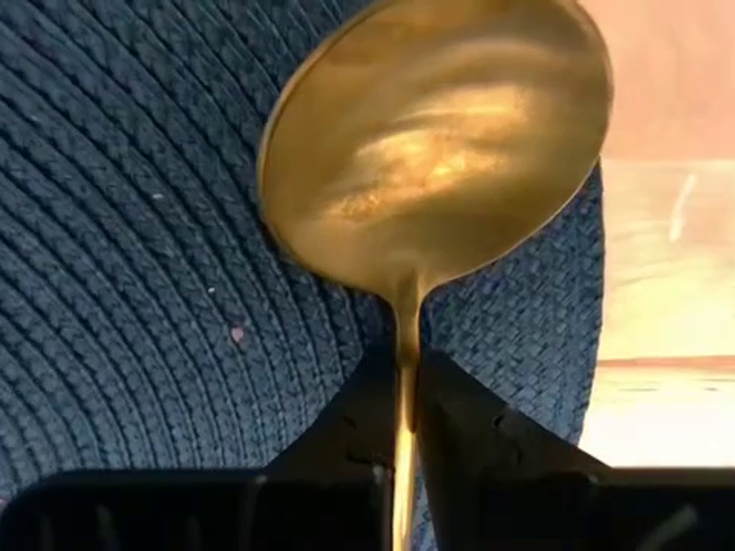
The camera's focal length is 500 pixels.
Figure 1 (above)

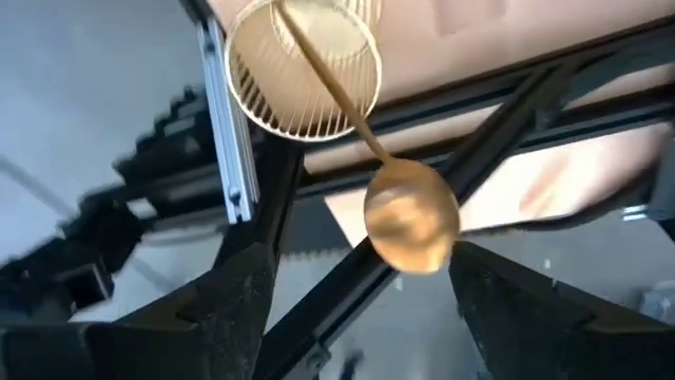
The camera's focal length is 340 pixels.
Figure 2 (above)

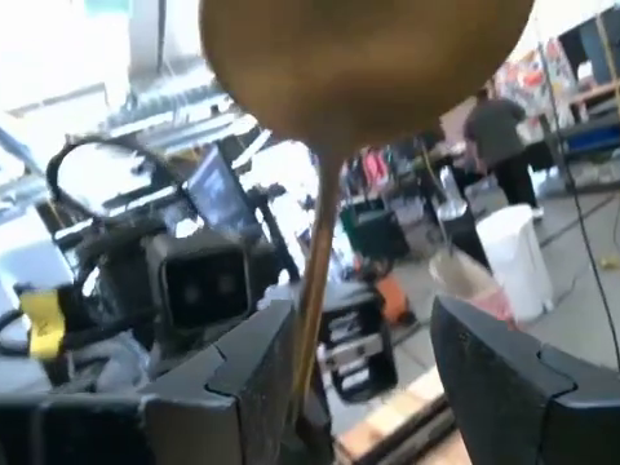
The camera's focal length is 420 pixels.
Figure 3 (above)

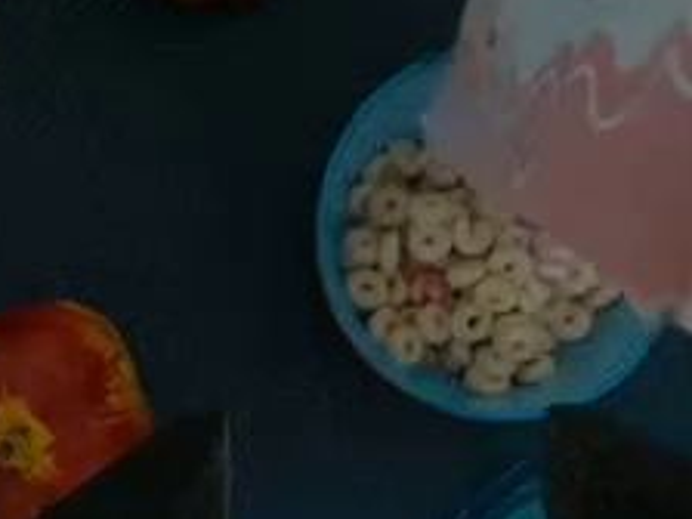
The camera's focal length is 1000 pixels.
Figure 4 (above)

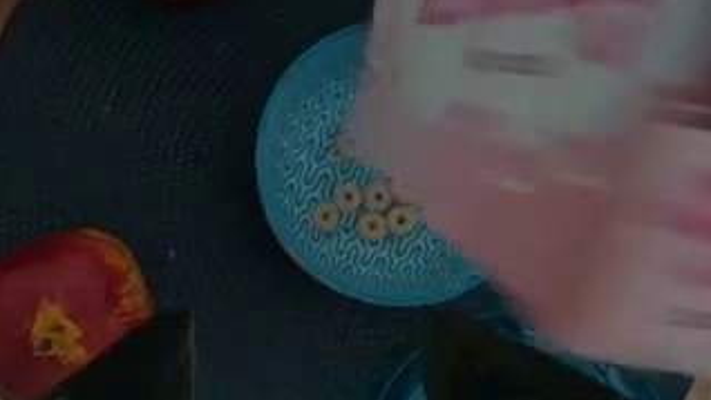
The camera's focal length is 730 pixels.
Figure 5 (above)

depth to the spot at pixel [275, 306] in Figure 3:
10 cm
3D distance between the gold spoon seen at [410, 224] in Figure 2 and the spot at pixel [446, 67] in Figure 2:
17 cm
